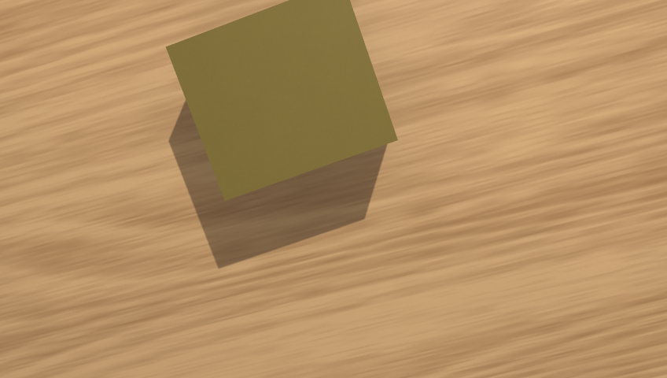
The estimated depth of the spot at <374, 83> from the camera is 16.2 centimetres.
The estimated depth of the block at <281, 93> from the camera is 16.3 centimetres.
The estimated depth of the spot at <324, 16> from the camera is 16.0 centimetres.
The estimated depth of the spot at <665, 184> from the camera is 20.1 centimetres.
